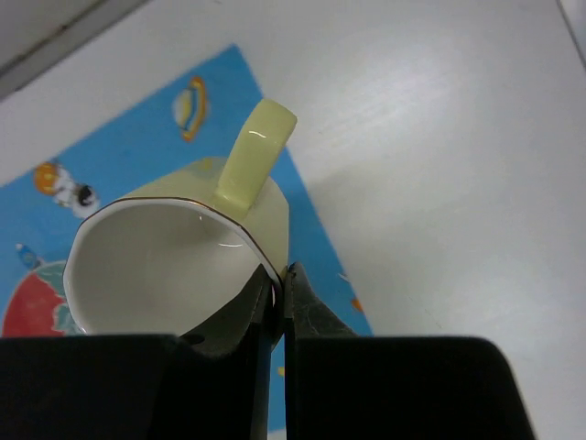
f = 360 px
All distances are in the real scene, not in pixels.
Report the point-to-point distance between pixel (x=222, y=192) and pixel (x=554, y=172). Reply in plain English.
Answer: My estimate is 11.4 inches.
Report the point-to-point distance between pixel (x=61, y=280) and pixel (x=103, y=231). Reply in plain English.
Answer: My estimate is 11.9 inches.
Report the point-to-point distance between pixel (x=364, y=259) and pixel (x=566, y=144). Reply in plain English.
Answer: My estimate is 7.4 inches.
